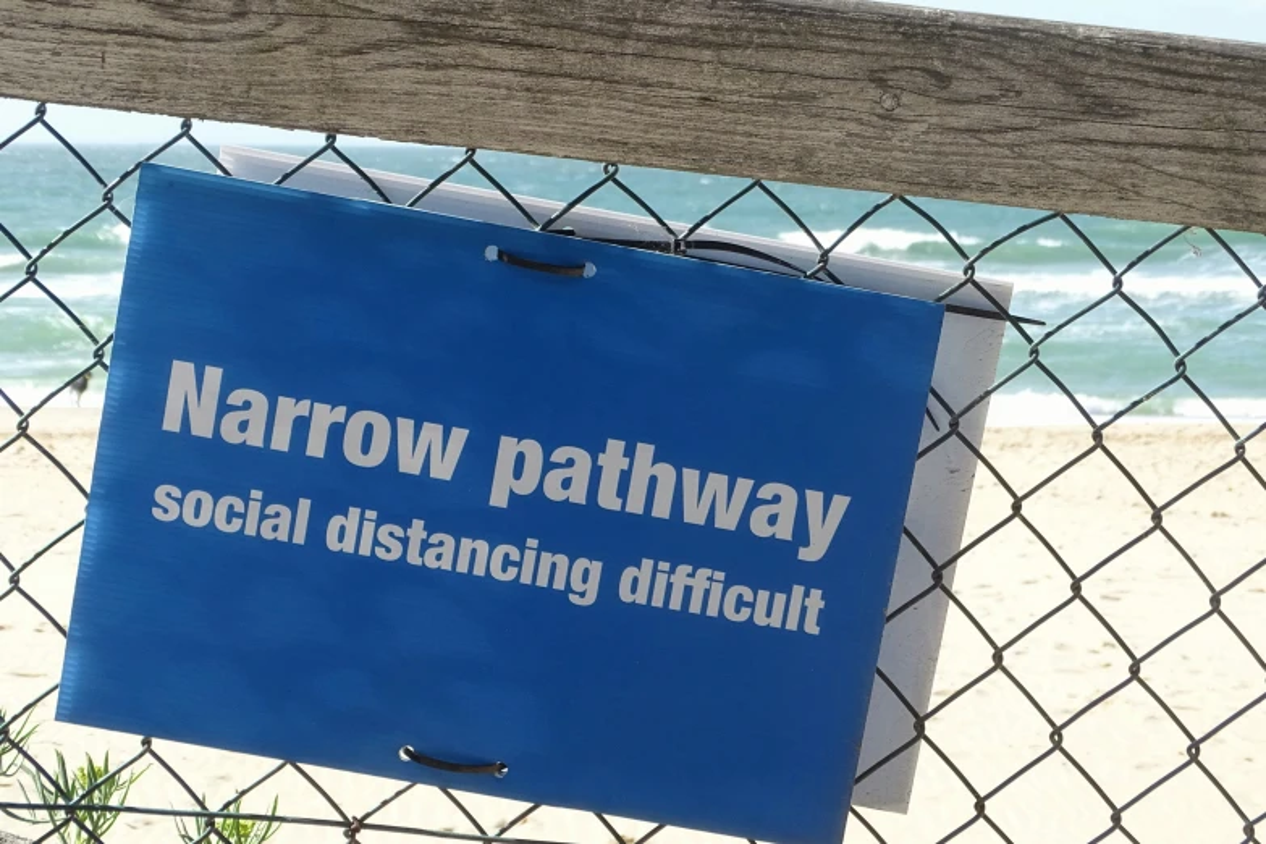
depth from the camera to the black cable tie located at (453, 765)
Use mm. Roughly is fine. 1006
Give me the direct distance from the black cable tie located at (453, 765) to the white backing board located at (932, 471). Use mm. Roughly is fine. 290
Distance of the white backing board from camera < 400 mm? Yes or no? No.
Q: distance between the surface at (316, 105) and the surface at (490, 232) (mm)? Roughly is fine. 105
